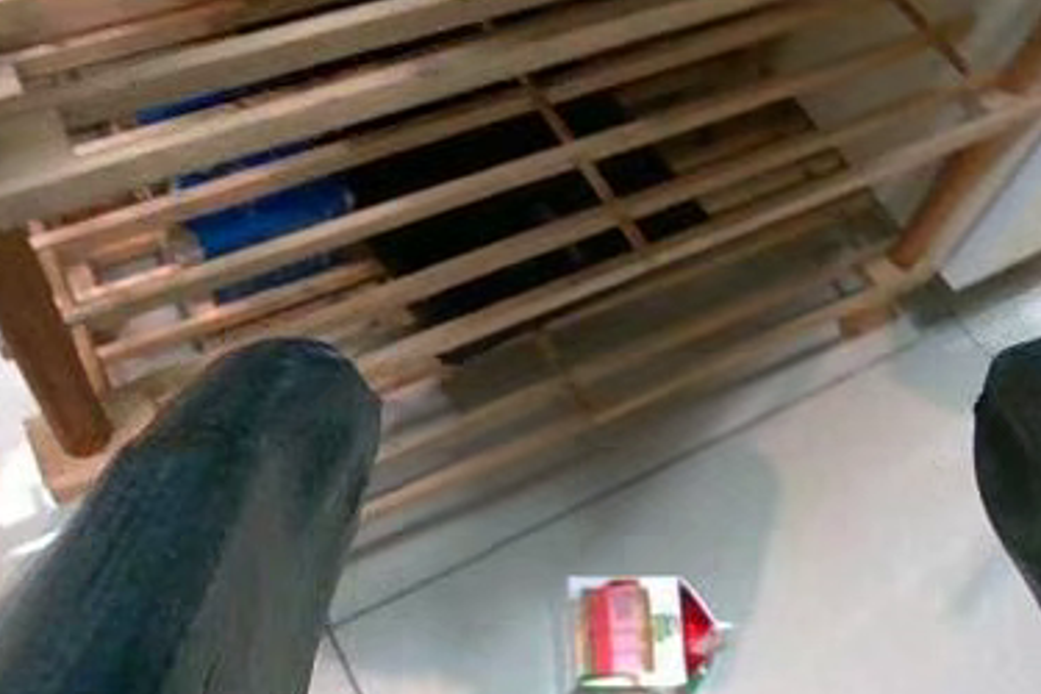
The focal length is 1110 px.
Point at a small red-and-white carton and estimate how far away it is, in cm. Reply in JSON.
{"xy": [637, 645], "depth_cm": 69.3}
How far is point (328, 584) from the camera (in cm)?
9.3
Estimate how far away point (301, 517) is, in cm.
8.2
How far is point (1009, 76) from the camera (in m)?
0.693
